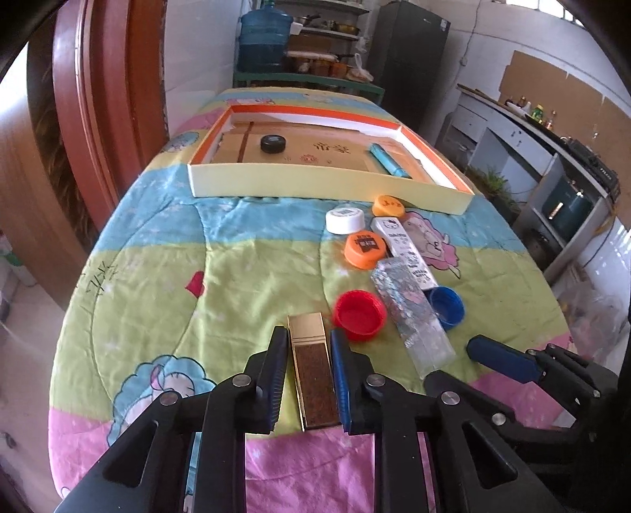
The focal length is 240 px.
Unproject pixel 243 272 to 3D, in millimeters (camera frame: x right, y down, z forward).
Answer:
(-44, 2, 155)

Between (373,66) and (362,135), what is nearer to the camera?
(362,135)

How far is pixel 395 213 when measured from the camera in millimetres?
207

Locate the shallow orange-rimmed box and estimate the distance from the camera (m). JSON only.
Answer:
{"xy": [327, 186], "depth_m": 0.210}

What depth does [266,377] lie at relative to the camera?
3.19 inches

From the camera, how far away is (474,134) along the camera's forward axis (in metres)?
1.111

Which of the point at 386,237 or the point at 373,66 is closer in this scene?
the point at 386,237

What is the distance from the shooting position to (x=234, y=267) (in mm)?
156

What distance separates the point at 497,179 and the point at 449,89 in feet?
4.240

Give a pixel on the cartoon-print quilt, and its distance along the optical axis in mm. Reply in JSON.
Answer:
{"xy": [158, 276], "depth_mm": 141}

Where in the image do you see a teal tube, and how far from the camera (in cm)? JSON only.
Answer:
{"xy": [389, 160], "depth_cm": 27.6}

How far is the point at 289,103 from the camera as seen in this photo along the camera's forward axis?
18.68 inches

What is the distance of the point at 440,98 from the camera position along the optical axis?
1.743 m

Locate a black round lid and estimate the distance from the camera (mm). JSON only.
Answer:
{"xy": [273, 143], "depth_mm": 252}

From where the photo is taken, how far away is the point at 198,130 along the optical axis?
1.012 ft

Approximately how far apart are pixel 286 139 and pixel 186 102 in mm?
262

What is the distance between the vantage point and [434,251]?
19.9 centimetres

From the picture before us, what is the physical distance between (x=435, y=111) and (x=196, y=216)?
2696mm

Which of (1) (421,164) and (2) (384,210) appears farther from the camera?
(1) (421,164)

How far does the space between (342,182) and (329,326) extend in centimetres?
13.3

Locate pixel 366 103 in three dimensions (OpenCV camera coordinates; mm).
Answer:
(171, -518, 614)
